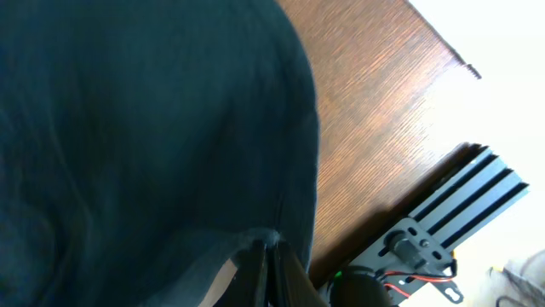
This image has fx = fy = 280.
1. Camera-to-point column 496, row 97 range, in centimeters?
The camera is separated from point column 496, row 97 by 27.8 cm.
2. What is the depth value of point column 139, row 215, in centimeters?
Point column 139, row 215 appears at a camera distance of 32.2 cm.
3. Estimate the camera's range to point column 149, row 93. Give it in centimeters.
Along the camera's viewing axis, point column 149, row 93 is 30.6 cm out.
